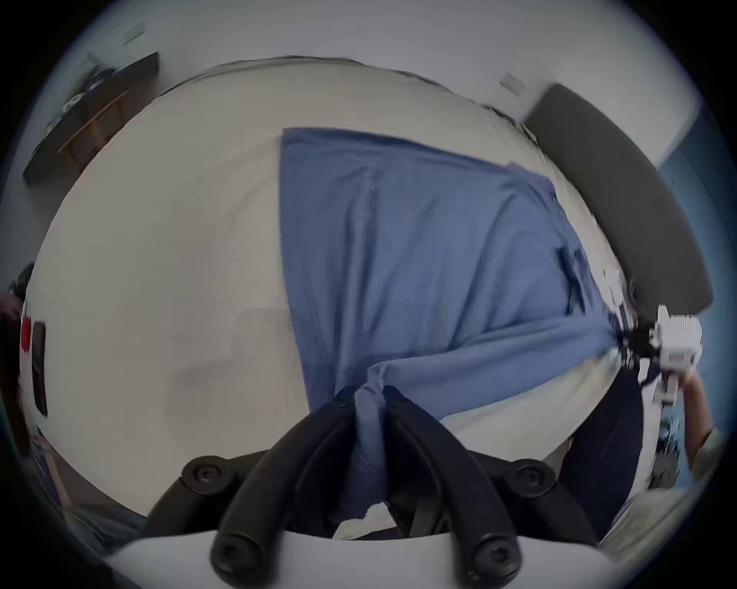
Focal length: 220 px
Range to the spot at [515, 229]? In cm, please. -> approximately 29.0 centimeters
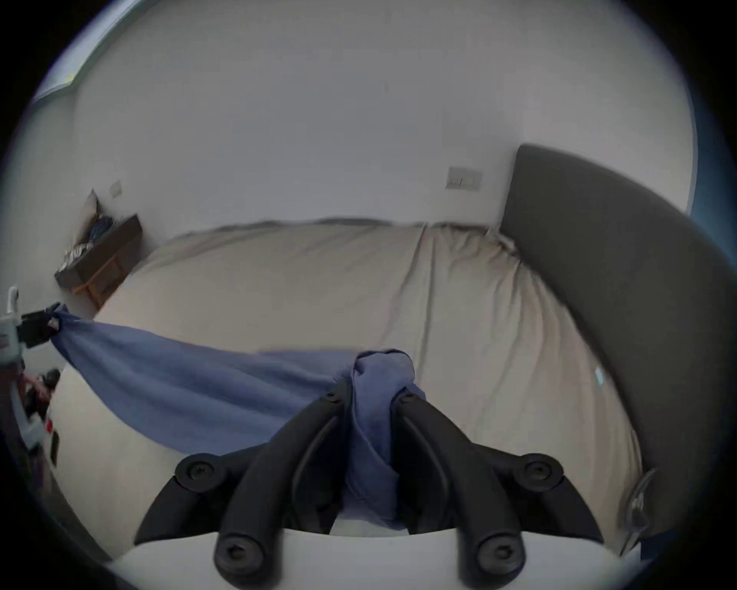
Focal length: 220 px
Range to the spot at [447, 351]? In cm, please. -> approximately 45.7 centimeters
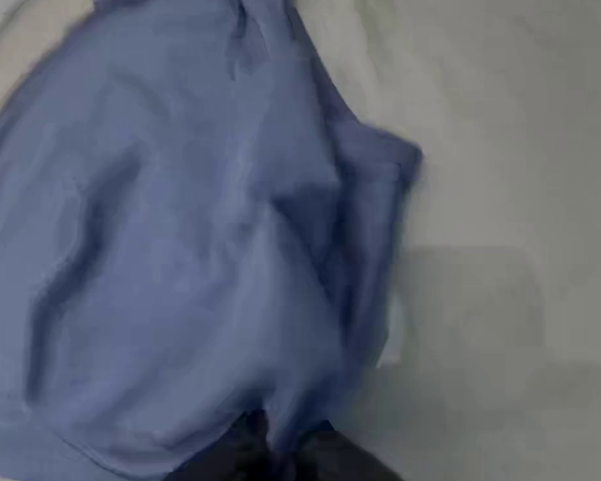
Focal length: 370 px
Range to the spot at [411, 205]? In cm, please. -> approximately 14.7 centimeters
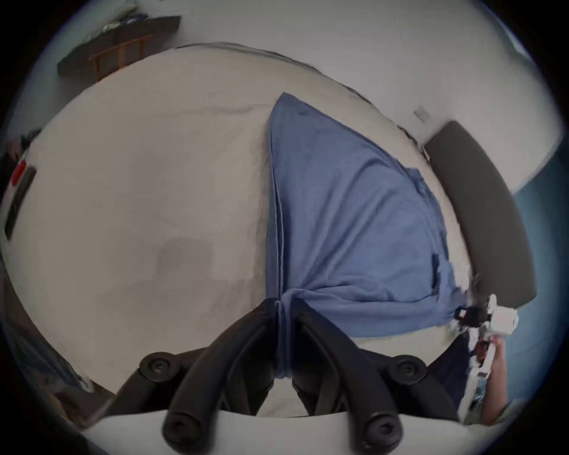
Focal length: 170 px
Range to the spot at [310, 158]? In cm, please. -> approximately 26.4 centimeters
